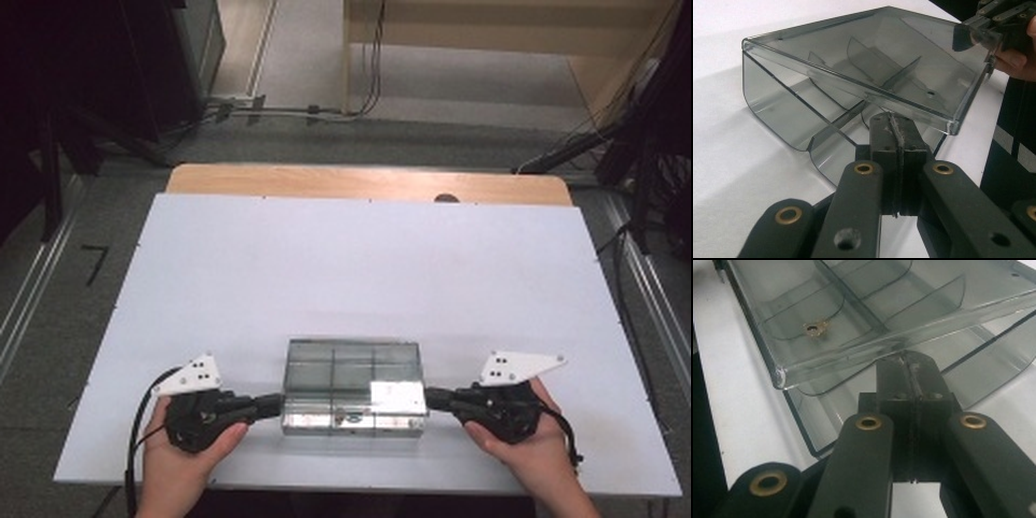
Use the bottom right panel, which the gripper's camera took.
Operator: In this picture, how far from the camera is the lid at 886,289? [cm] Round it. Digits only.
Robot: 22
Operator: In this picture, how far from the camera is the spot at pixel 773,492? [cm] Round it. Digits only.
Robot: 6
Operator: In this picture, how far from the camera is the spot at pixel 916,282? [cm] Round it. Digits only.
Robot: 22
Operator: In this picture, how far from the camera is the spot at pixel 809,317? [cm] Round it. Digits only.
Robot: 22
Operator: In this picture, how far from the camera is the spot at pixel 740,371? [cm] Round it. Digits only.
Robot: 22
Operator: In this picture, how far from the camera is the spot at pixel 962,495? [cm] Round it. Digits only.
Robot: 7
